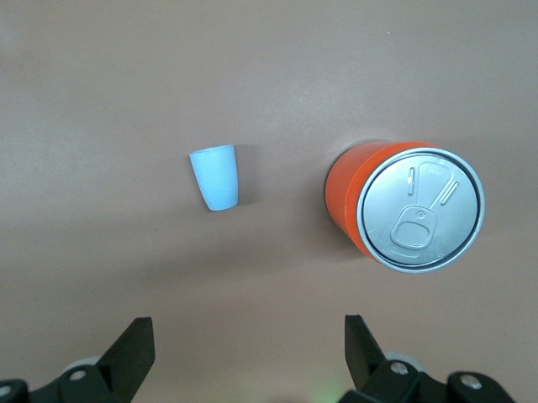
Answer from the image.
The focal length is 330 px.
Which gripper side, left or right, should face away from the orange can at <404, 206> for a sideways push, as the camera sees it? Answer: Left
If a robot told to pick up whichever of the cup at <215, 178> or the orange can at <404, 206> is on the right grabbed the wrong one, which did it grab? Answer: The cup
